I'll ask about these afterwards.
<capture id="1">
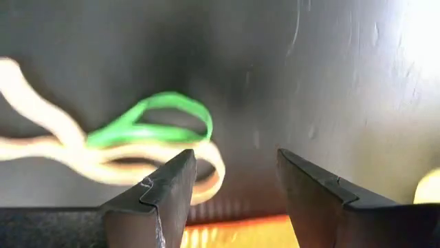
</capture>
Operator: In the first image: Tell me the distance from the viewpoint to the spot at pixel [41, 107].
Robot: 125 mm.
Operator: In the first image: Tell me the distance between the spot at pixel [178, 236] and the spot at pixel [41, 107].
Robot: 110 mm.
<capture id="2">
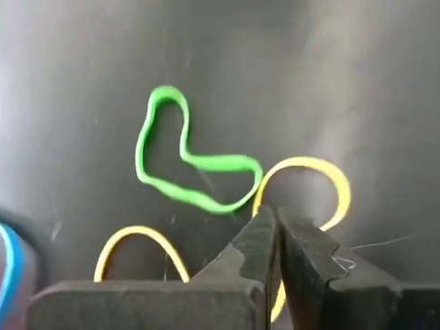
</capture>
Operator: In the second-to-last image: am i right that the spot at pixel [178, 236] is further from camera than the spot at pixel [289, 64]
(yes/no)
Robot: No.
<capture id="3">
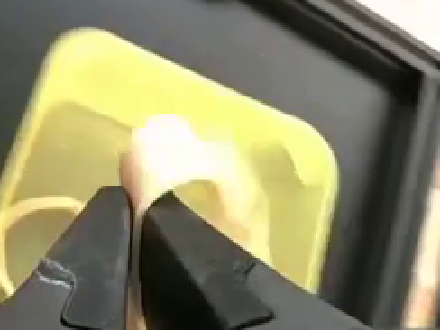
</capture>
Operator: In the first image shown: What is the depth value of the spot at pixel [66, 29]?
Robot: 118 mm.
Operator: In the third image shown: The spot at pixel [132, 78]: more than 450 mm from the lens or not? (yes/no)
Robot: No.
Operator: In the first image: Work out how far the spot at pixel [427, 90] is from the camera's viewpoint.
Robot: 161 mm.
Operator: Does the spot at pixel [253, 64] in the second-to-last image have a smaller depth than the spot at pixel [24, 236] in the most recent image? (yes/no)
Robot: Yes.
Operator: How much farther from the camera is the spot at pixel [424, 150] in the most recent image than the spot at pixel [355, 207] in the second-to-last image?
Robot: 240 mm.
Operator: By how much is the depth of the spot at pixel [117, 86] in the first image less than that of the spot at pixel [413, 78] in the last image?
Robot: 250 mm.
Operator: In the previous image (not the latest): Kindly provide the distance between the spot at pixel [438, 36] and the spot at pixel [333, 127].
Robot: 69 mm.
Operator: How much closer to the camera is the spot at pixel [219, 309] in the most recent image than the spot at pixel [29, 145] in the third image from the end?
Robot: 67 mm.
